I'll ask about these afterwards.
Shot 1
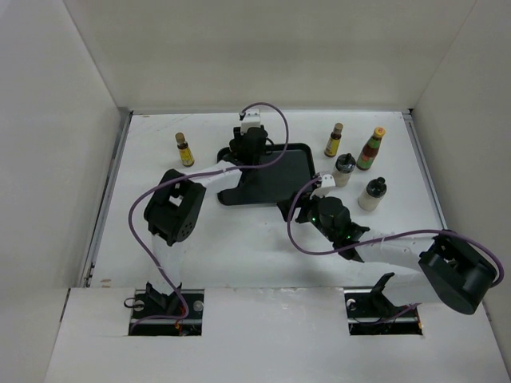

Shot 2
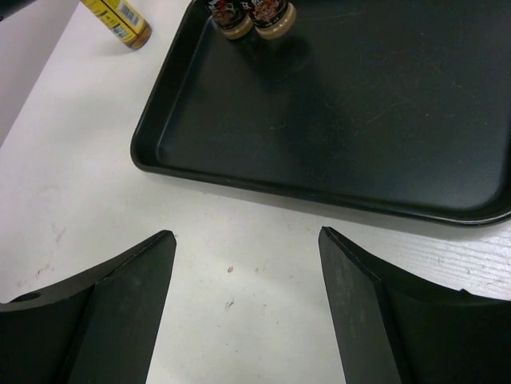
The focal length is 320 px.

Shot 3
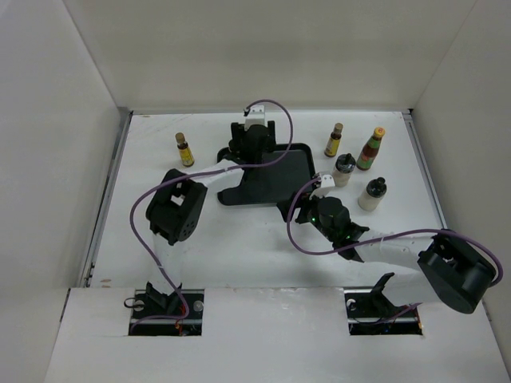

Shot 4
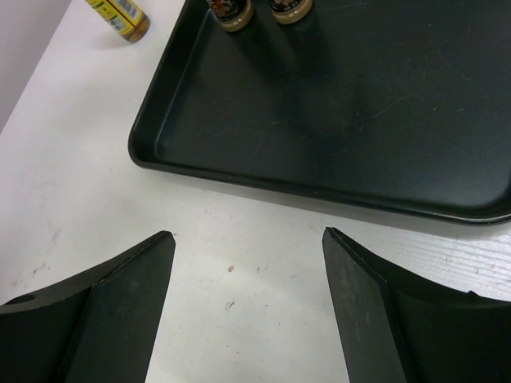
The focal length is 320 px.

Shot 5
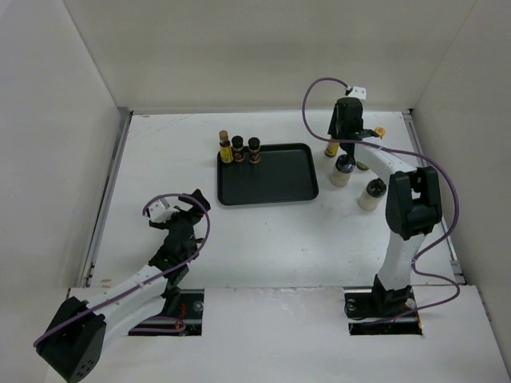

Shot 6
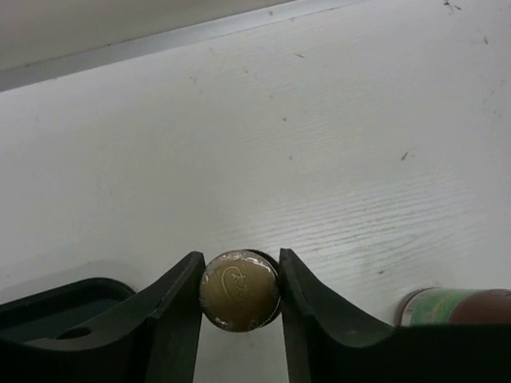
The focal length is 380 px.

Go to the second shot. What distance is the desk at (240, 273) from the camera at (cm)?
25.5 centimetres
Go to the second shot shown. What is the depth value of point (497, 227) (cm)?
18.7 centimetres
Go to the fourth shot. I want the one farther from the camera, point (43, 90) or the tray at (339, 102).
point (43, 90)
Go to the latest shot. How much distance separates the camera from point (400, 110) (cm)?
30.5 centimetres
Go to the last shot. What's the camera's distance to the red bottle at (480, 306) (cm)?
17.6 centimetres
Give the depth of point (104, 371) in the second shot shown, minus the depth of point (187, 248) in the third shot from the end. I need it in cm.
-20.3 centimetres
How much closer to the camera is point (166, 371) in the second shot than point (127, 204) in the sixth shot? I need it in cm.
4.1 centimetres
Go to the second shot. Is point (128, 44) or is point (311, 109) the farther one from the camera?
point (128, 44)
